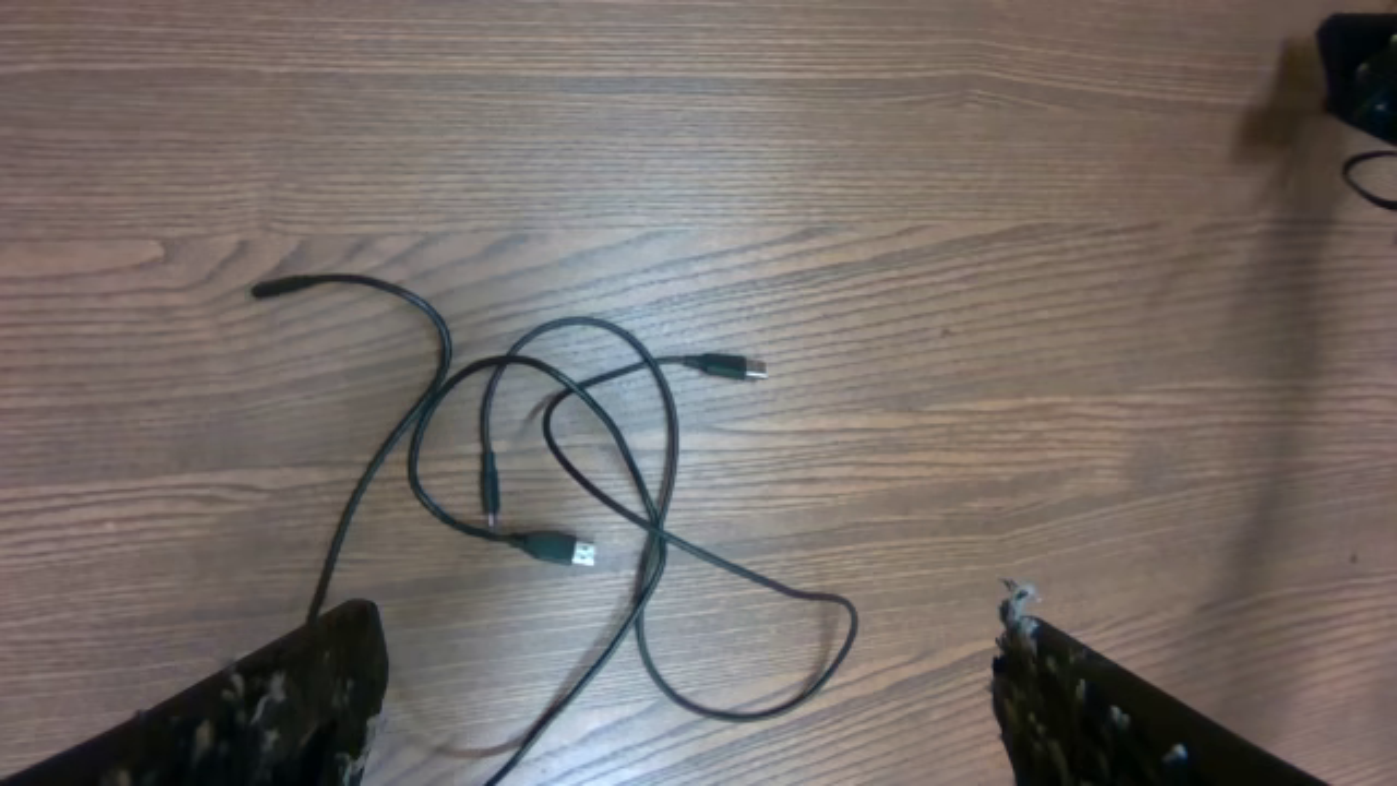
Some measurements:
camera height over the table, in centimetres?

42.2 centimeters

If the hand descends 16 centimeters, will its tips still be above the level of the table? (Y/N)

Y

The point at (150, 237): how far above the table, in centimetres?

0.0 centimeters

